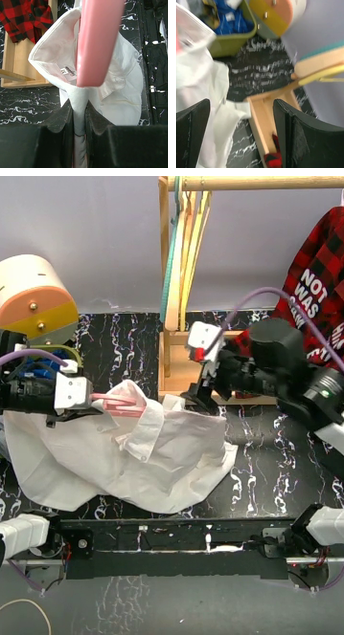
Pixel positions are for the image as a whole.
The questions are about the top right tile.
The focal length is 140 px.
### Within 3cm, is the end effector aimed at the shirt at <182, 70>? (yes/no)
No.

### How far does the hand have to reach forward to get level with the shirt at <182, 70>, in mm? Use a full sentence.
Depth-wise, along the approach, the shirt at <182, 70> lies in front of the fingers by 42mm.

